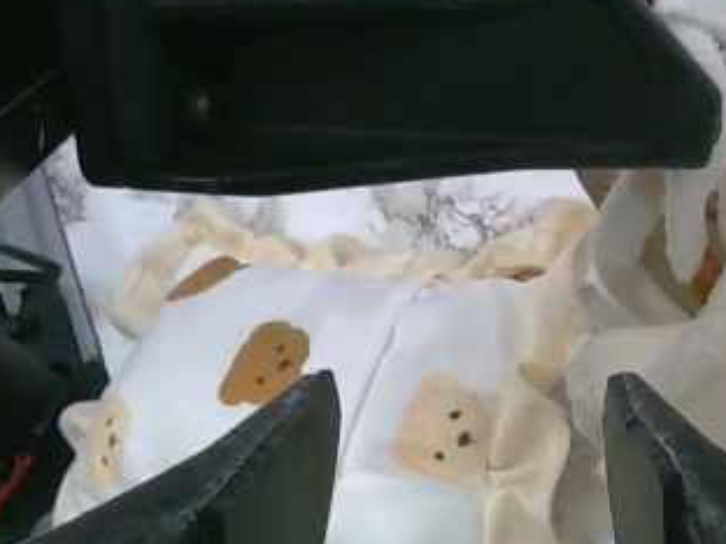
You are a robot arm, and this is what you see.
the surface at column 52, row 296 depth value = 564 mm
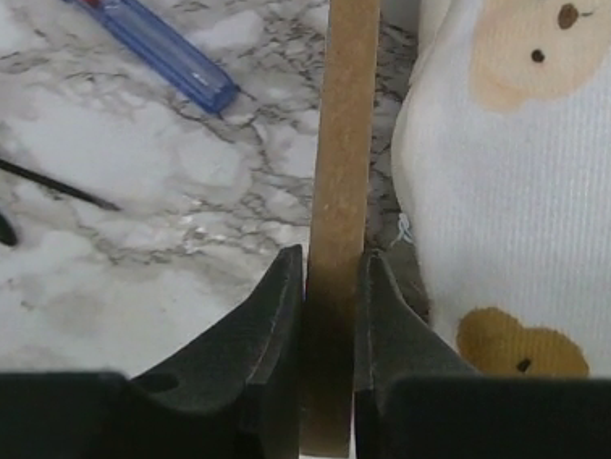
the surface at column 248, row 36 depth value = 307 mm
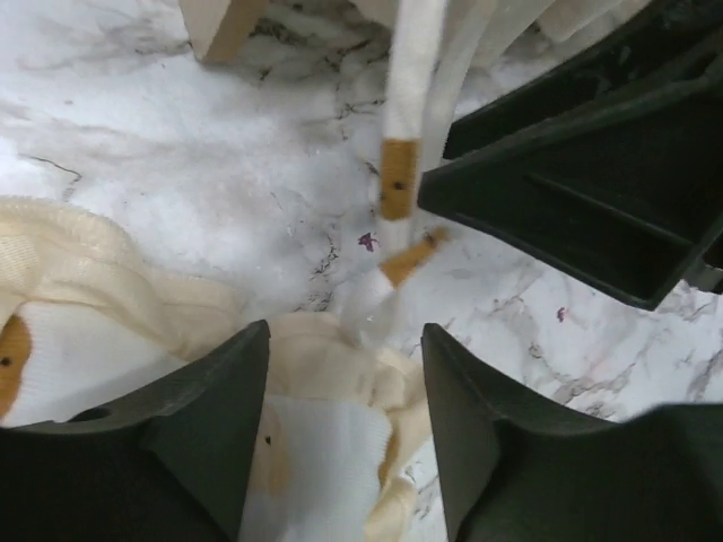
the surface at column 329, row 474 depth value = 149 mm
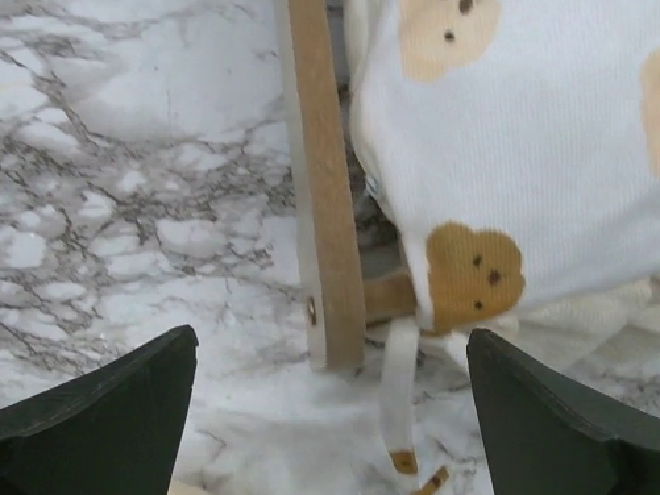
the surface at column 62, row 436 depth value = 82 mm
